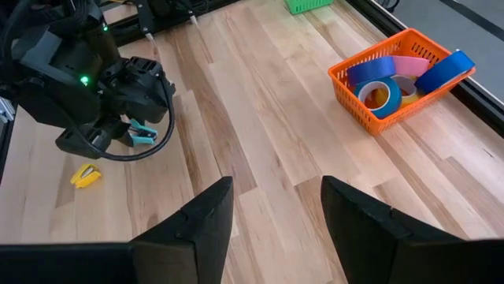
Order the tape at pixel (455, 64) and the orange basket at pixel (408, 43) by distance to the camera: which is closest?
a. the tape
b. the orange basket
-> a
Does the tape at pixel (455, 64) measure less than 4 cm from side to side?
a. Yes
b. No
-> a
